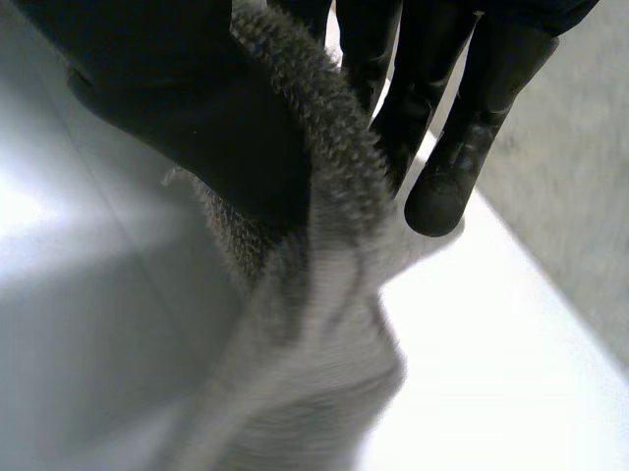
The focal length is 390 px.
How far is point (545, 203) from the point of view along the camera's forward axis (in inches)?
21.29

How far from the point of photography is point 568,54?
0.49 metres

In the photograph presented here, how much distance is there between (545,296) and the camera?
0.51m

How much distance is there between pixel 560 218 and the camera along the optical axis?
21.04 inches

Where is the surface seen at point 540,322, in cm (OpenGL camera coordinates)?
(27.4, -10.8, -46.0)

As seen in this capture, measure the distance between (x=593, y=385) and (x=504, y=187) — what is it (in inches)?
10.84

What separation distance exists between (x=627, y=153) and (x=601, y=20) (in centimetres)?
16.6

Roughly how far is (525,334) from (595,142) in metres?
0.27

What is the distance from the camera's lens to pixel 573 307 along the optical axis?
1.786 feet

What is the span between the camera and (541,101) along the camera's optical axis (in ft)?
1.71

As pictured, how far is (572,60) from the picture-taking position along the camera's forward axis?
492mm

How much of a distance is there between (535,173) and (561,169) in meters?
0.03

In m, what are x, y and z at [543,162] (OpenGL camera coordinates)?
(0.323, 0.097, -0.533)

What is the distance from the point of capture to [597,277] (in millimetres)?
523

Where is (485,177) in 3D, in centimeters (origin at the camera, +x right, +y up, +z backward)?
(26.1, 8.3, -57.8)

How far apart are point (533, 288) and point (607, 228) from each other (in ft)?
0.43

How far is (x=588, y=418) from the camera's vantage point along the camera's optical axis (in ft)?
1.34

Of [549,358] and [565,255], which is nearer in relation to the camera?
[549,358]

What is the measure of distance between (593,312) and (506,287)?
184 mm
